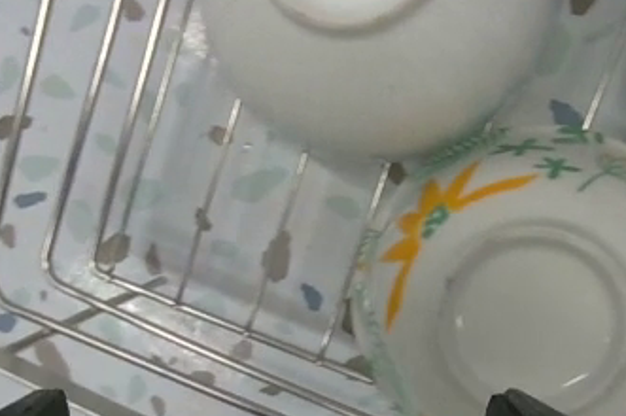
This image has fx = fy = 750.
Question: left or right to line up w/ the upturned floral bowl at (541, 295)?
Answer: right

Question: Please tell me the depth of the upturned floral bowl at (541, 295) as seen from the camera. In centimetres, please. Number only.
Answer: 20.6

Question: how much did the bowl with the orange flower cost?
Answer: Can't tell its price from the photo.

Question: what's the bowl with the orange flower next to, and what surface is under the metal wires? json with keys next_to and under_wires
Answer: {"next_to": "plain-looking white bowl", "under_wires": "white speckled surface"}

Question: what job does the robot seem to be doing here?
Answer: It looks like it's handling dishes at a wire rack, either loading or unloading it.

